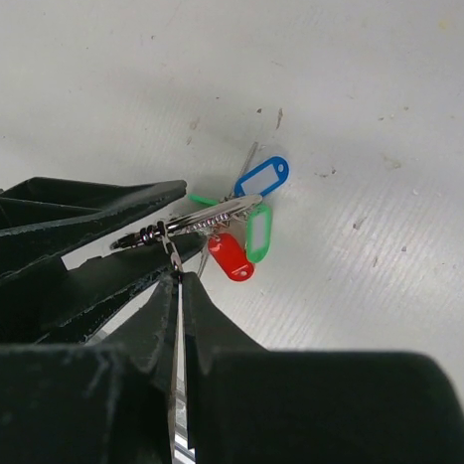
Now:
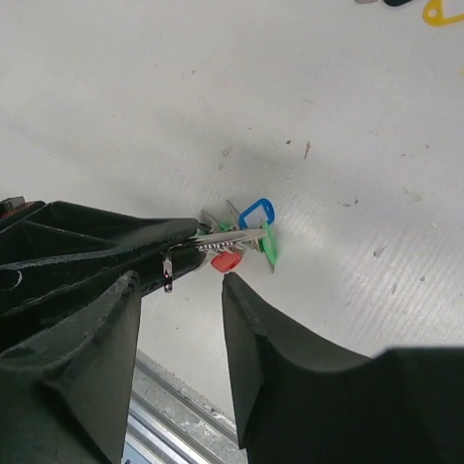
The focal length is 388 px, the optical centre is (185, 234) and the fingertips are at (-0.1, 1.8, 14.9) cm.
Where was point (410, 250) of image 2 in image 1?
[391, 220]
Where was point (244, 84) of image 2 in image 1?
[209, 49]
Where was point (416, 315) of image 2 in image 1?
[399, 287]
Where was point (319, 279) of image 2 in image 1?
[298, 256]
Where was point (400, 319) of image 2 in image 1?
[383, 292]
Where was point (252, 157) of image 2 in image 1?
[221, 129]
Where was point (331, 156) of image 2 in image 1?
[305, 124]
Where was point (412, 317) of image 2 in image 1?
[395, 289]
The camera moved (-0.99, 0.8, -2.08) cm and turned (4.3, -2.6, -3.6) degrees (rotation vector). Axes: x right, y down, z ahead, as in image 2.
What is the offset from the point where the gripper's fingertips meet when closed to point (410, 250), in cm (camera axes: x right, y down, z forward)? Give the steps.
Same point in image 1: (391, 220)
Lens distortion: small
With the camera's turn undone = (391, 220) rotated by (-4.3, 2.6, 3.6) degrees = (414, 263)
Parallax in y = 263 - 250 = 13 px
Pixels from centre = 263 - 234 = 29 px
Depth = (focal length * move down - pixels from centre * move ahead) / parallax = (388 * 0.8 - 29 * (-2.08)) / 13 = (310.4 - (-60.32)) / 13 = 370.72 / 13 = 28.5 cm
Right of the camera ≈ 16.7 cm
Down from the camera ≈ 1.2 cm
Offset = (right, down, depth) - fingertips = (16.7, 1.2, 28.5) - (-0.1, 1.8, 14.9) = (16.8, -0.6, 13.6) cm
If I closed now, would that point be between the fingertips? no
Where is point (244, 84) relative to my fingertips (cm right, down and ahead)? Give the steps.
Same point in image 1: (209, 49)
Lens distortion: small
With the camera's turn undone = (209, 49) rotated by (-4.3, 2.6, 3.6) degrees = (236, 85)
Parallax in x = 236 - 244 = -8 px, too small to triangulate
Depth ≈ 33.4 cm
Right of the camera = (x - centre x) * depth / focal length = (244 - 185) * 33.4 / 388 = 5.1 cm
Down from the camera = (y - centre y) * depth / focal length = (84 - 234) * 33.4 / 388 = -12.9 cm
Offset = (right, down, depth) - fingertips = (5.1, -12.9, 33.4) - (-0.1, 1.8, 14.9) = (5.2, -14.7, 18.5) cm
If I closed now, would that point be between the fingertips? no
